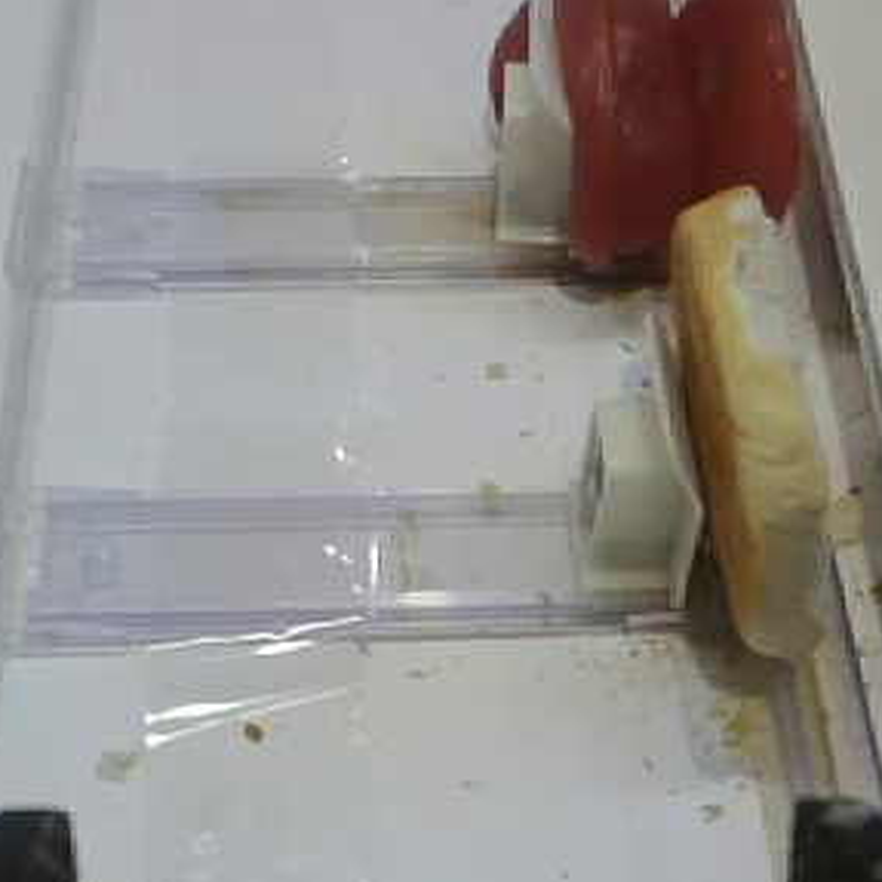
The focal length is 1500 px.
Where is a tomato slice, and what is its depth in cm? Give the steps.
Location: (739, 56)
Endpoints: (686, 77), (795, 62)
Span in pixels = sqrt((795 - 686)^2 + (77 - 62)^2) = 110 px
True span ≈ 2.6 cm
Distance from the camera = focal length * true span / span in pixels = 1500 * 2.6 / 110 = 35.5 cm
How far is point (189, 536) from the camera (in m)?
0.33
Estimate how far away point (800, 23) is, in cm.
43.0
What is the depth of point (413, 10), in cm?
43.5
